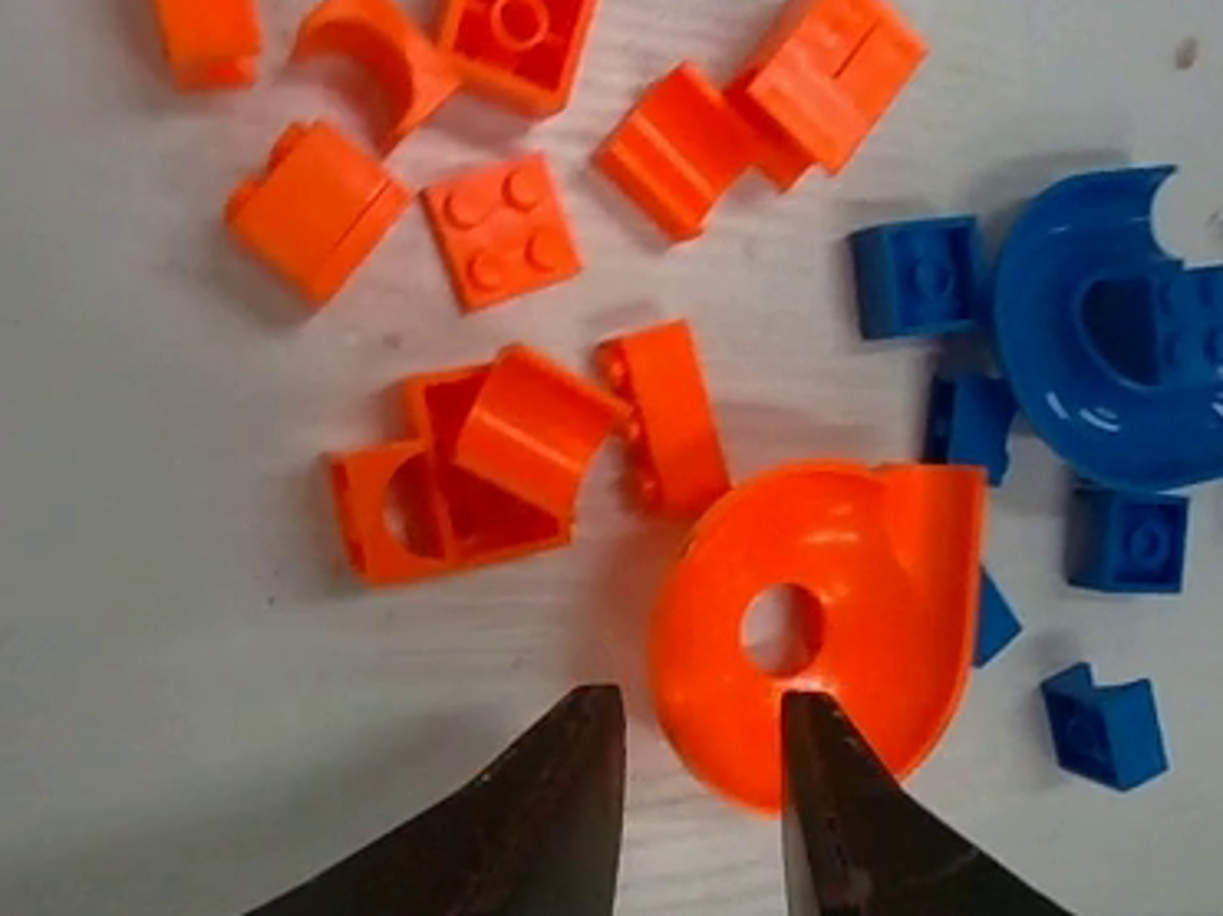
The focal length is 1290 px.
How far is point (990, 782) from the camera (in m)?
0.205
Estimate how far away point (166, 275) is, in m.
0.148
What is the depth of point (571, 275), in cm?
16.5
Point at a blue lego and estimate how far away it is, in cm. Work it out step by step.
Location: (1109, 736)
Opposite edges: (1095, 687), (1119, 790)
Apparent size = sqrt((1119 - 1095)^2 + (790 - 687)^2) = 106 px
True size ≈ 1.6 cm
Depth = focal length * true size / apparent size = 1290 * 1.6 / 106 = 19.5 cm
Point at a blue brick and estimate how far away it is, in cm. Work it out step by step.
Location: (918, 268)
Opposite edges: (858, 283), (982, 272)
Apparent size = sqrt((982 - 858)^2 + (283 - 272)^2) = 124 px
True size ≈ 1.8 cm
Depth = focal length * true size / apparent size = 1290 * 1.8 / 124 = 18.7 cm
